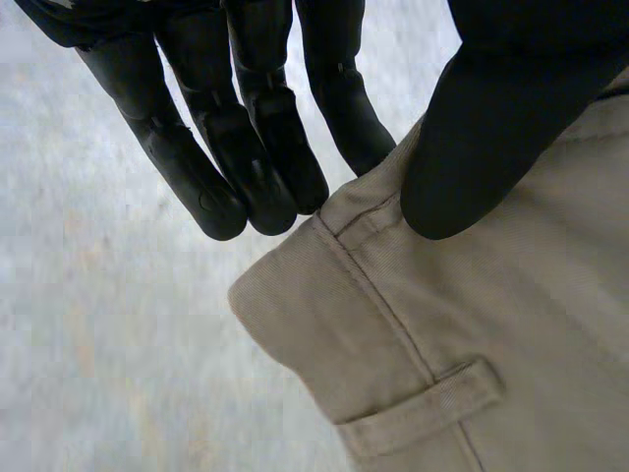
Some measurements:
depth reading for the trousers near 472,315 (cm): 14
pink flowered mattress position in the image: not in view
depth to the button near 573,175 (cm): button not visible
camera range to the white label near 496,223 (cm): not in view
the spot at 443,353 z-depth (cm): 14
